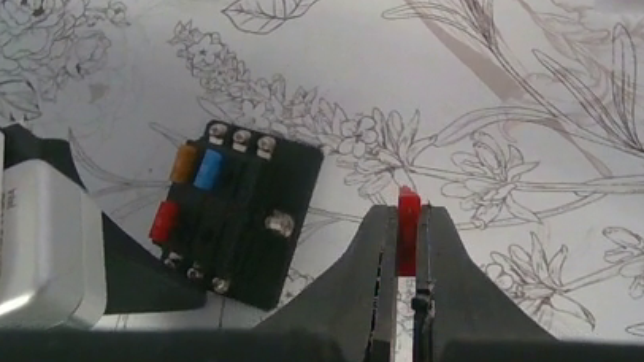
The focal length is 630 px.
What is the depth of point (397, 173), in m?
0.311
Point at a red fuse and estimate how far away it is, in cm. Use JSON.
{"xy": [167, 213], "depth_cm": 30.9}
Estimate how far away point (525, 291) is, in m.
0.284
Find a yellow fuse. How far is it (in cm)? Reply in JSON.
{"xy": [184, 159], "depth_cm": 31.4}
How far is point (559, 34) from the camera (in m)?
0.305
